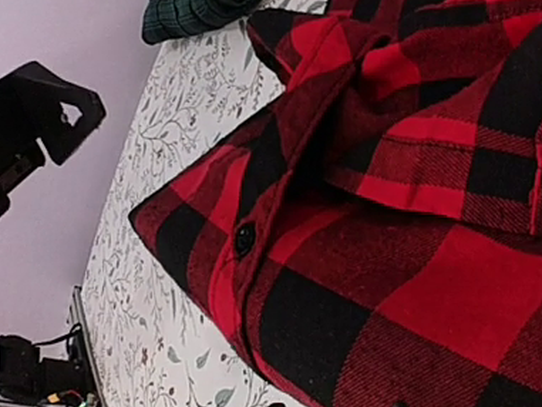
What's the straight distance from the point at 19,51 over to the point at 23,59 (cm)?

1.3 centimeters or so.

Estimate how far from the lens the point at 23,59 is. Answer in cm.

The point at 23,59 sits about 67.0 centimeters away.

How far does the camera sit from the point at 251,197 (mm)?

About 185 millimeters from the camera.

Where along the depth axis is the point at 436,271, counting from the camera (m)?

The camera is 0.140 meters from the point at 436,271.

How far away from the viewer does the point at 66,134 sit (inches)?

Close to 10.8 inches.

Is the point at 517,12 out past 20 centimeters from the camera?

No

